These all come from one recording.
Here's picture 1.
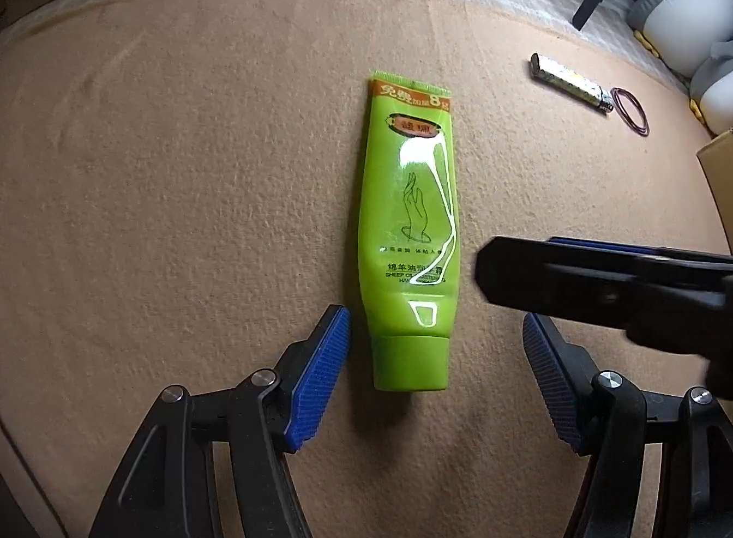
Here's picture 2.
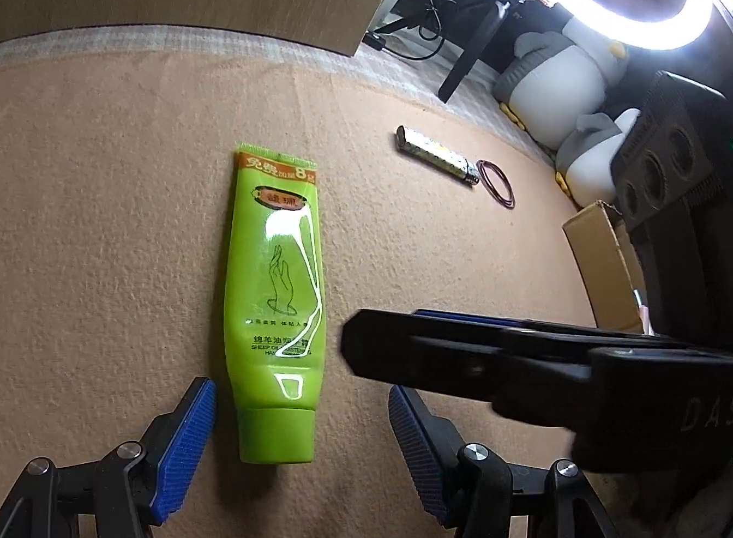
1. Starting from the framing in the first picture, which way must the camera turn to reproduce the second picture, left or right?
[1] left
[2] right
2
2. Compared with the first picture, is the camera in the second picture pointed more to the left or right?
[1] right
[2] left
1
